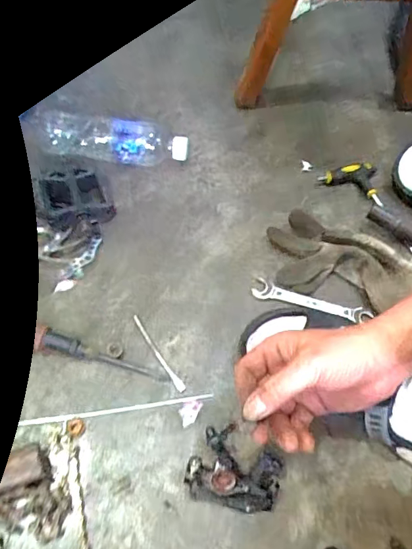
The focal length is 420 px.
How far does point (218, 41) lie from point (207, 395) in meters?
0.649

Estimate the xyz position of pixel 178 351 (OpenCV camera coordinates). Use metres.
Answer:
(-0.032, 0.089, 0.490)

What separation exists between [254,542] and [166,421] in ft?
0.452

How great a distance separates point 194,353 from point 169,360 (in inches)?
1.17

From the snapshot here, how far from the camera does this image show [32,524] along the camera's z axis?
387mm

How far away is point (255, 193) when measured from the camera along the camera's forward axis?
0.623 m

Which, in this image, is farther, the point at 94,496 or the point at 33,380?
the point at 33,380

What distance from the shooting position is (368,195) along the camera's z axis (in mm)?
632

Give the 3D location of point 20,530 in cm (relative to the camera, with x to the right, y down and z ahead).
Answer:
(-16.9, 23.3, 38.6)

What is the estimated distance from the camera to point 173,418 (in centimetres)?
44.7

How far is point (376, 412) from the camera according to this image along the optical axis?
37.5 cm

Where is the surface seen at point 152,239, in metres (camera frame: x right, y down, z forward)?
(-0.072, -0.047, 0.567)

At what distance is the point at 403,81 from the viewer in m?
0.701

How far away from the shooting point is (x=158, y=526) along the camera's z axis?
0.395m

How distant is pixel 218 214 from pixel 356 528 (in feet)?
1.310

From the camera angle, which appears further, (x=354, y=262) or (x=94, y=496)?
(x=354, y=262)

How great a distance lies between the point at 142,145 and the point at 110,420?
1.243 ft

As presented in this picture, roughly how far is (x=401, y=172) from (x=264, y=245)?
24.4cm

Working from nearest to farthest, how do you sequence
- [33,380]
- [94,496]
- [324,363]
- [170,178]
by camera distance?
[324,363] → [94,496] → [33,380] → [170,178]

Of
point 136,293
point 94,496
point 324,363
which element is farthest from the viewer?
point 136,293

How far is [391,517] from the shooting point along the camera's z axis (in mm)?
410

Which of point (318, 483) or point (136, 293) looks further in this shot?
point (136, 293)

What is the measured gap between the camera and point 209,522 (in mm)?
400
